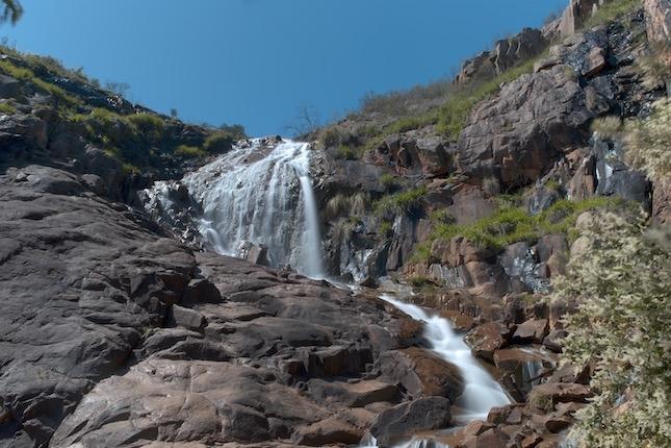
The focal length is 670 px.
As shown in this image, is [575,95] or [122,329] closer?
[122,329]

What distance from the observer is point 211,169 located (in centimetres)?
3350

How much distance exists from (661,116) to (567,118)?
1972 centimetres

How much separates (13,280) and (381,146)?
65.2 ft

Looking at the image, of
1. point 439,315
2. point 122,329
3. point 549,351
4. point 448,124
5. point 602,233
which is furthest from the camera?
point 448,124

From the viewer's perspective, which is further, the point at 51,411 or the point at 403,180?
the point at 403,180

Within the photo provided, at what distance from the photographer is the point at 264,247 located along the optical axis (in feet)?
81.4

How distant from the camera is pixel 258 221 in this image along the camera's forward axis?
95.0ft

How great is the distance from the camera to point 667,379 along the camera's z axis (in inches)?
253

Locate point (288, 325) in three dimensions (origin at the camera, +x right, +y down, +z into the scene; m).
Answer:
(-1.06, 2.30, 15.20)

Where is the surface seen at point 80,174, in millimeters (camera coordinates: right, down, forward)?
(-8554, -1658, 22484)

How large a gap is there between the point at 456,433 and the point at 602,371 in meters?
5.12

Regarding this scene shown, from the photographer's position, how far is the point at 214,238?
28.7 m

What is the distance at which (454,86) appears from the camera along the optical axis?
38.4m

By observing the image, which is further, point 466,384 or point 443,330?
point 443,330

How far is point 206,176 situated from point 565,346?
26.8 m

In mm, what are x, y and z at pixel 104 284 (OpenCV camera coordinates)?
(-5179, 1365, 15023)

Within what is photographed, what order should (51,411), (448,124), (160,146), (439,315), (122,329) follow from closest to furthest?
(51,411)
(122,329)
(439,315)
(448,124)
(160,146)

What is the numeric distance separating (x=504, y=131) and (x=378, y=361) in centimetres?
1516

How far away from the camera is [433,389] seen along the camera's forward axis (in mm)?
14234

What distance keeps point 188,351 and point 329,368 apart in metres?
2.95

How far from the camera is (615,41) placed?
2728 cm

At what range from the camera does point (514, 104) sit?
28.0 m
